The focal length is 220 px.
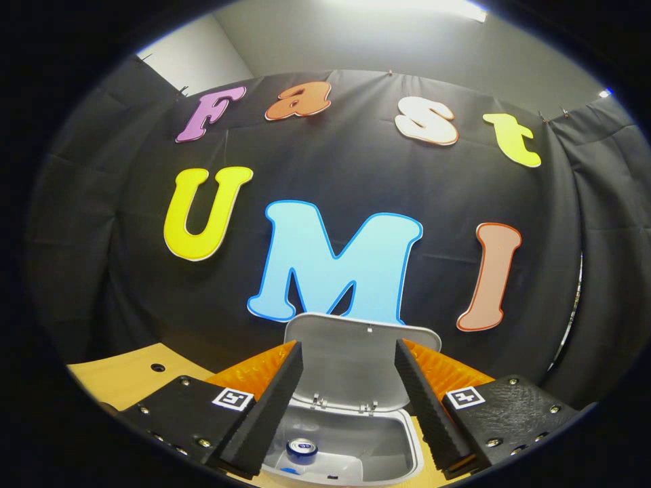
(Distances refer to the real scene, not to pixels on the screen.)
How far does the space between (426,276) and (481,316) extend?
19.6 cm

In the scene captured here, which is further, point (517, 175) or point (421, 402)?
point (517, 175)

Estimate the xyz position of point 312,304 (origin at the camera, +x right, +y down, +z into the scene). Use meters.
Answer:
(-0.029, 0.139, 0.422)

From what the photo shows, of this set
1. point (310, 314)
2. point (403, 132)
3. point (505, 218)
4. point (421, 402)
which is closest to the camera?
point (421, 402)

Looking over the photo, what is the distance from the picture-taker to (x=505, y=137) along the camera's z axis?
0.402m

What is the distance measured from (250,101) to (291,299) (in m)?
0.767

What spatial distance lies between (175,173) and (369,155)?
0.639 metres

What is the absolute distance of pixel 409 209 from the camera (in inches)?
16.72

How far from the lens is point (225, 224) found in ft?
1.633

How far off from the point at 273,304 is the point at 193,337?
1.158ft

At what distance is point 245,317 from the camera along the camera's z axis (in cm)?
47.0

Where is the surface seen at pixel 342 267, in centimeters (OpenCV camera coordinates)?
(3.2, 5.2, 42.0)

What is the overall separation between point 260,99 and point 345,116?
354mm

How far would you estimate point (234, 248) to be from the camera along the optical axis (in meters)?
0.490

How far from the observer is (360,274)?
0.411m

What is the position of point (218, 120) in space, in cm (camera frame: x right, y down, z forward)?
(-40.9, -50.8, 59.4)

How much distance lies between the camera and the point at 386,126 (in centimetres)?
47.3

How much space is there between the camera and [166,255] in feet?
1.758

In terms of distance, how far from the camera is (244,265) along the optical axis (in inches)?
18.90

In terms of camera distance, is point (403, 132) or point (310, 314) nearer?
point (310, 314)

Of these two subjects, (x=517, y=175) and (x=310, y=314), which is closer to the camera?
(x=310, y=314)

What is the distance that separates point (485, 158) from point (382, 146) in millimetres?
286

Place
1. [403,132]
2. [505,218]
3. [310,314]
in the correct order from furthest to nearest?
[403,132] → [505,218] → [310,314]
